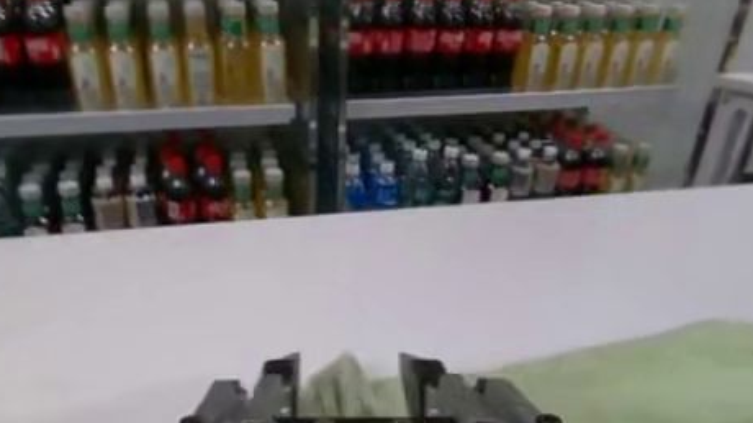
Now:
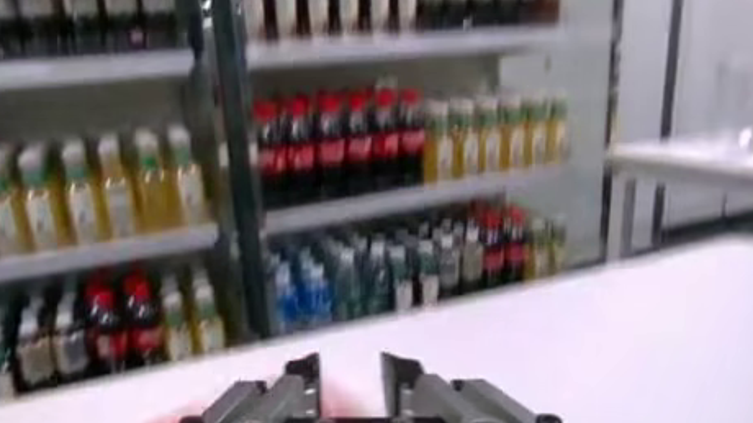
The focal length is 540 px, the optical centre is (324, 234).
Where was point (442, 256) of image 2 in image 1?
[517, 164]
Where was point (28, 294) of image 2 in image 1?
[101, 152]
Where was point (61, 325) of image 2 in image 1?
[134, 185]
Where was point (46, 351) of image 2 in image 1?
[119, 208]
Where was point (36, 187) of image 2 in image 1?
[120, 41]
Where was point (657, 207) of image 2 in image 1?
[747, 148]
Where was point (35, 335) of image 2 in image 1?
[109, 191]
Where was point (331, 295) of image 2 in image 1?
[398, 193]
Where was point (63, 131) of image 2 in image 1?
out of view
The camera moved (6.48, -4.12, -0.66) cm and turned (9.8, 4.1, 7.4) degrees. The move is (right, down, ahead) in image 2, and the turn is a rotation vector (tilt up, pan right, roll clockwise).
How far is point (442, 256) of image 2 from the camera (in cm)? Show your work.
In image 1: (517, 164)
Lens distortion: small
Corrected for the turn = (517, 164) rotated by (-9.8, -4.1, -7.4) degrees = (468, 236)
Disparity in x = 468 - 442 = 26 px
Pixels from centre = 468 - 324 = 144 px
Depth = (focal length · move right - pixels from centre · move ahead) / disparity = (540 · 6.48 - 144 · (-0.66)) / 26 = (3499.2 - (-95.04)) / 26 = 3594.24 / 26 = 138.2 cm
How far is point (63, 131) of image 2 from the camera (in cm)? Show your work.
In image 1: out of view, so can't triangulate
Estimated depth ≈ 130.6 cm
